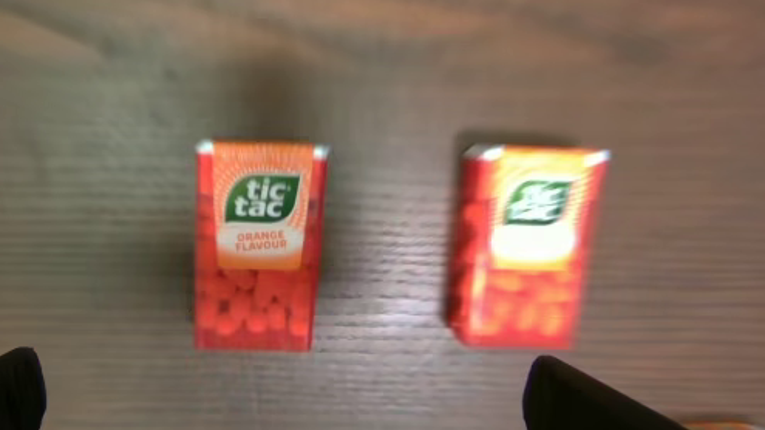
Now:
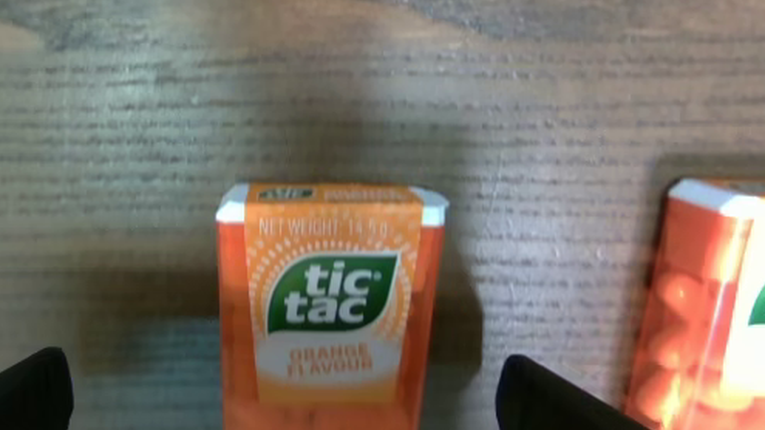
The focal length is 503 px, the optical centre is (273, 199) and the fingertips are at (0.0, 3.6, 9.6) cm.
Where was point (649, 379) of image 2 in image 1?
[464, 275]
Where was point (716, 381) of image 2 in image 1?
[492, 263]
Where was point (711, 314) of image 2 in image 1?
[486, 219]
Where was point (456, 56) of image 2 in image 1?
[339, 71]
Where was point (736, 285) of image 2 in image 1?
[496, 200]
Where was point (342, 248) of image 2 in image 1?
[268, 170]
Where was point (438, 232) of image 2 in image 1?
[323, 163]
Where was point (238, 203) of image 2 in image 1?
[209, 141]
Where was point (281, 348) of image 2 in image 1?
[232, 232]
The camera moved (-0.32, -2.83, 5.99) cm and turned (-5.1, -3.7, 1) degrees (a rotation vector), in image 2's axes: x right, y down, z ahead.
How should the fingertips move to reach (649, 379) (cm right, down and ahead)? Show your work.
Match in image 1: (464, 275)
Lens distortion: small
With the camera's turn undone = (464, 275) rotated by (5.1, 3.7, -1) degrees = (501, 227)
Disparity in y = 227 - 379 = -152 px
Pixels from centre = 227 - 199 = 28 px
Depth = (focal length × move down - pixels from centre × move ahead) / disparity = (503 × (-2.83) - 28 × 5.99) / (-152) = (-1423.49 - 167.72) / (-152) = -1591.21 / (-152) = 10.5 cm
Right of the camera ≈ 8.0 cm
Down from the camera ≈ 3.8 cm
From the fingertips = (right, down, depth) - fingertips = (8.0, 3.8, 10.5) - (0.0, 3.6, 9.6) = (8.0, 0.2, 0.9) cm
Is that point where the fingertips would close? no
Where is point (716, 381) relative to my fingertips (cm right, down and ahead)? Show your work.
Match in image 1: (492, 263)
Lens distortion: small
With the camera's turn undone = (492, 263) rotated by (5.1, 3.7, -1) degrees = (531, 215)
Disparity in x = 531 - 716 = -185 px
Pixels from centre = 531 - 273 = 258 px
Depth = (focal length × move right - pixels from centre × move ahead) / disparity = (503 × (-0.32) - 258 × 5.99) / (-185) = (-160.96 - 1545.42) / (-185) = -1706.38 / (-185) = 9.2 cm
Right of the camera = (x - centre x) × depth / focal length = (716 - 273) × 9.2 / 503 = 8.1 cm
Down from the camera = (y - centre y) × depth / focal length = (381 - 199) × 9.2 / 503 = 3.3 cm
From the fingertips = (right, down, depth) - fingertips = (8.1, 3.3, 9.2) - (0.0, 3.6, 9.6) = (8.1, -0.3, -0.4) cm
Is that point where the fingertips would close? no
